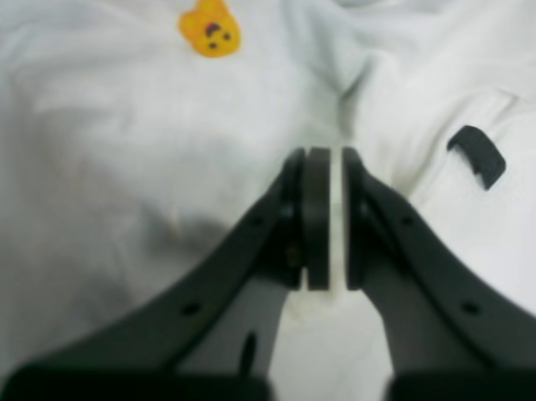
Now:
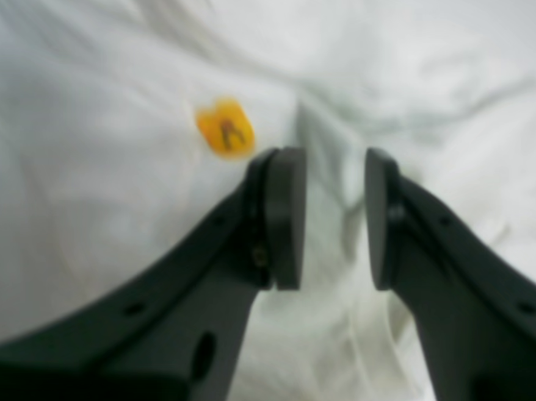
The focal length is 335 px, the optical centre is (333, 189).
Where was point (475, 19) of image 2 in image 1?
out of view
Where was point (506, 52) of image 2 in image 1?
out of view
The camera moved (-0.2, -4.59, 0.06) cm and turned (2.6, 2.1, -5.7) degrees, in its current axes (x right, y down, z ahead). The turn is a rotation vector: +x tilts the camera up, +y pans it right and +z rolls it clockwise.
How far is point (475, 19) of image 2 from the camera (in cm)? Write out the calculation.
In image 1: out of view, so can't triangulate
Estimated depth ≈ 22.6 cm
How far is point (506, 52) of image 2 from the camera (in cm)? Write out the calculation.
In image 1: out of view, so can't triangulate
Estimated depth ≈ 22.8 cm
